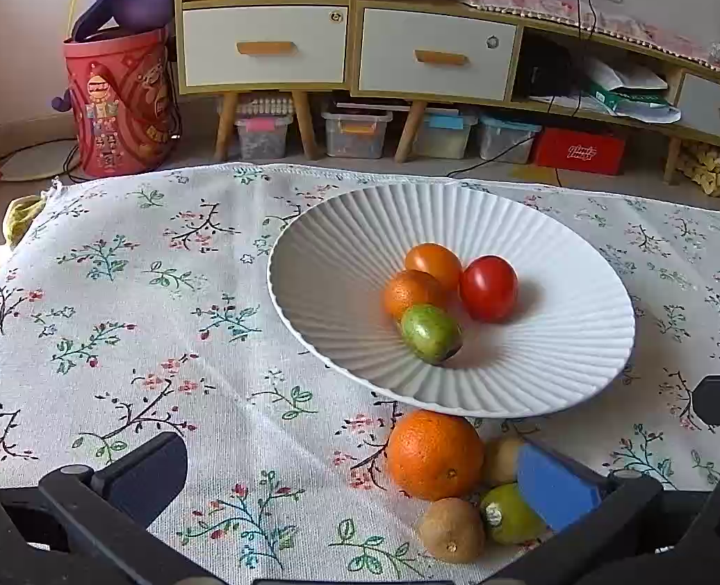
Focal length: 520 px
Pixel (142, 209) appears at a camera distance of 36.2 cm.
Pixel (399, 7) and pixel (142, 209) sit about 89.3 cm from each other.
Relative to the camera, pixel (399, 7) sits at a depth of 101.1 cm.
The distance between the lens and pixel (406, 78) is 112.0 cm.
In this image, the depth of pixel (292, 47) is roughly 104.0 cm.
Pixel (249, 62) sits 104.7 cm from the camera.
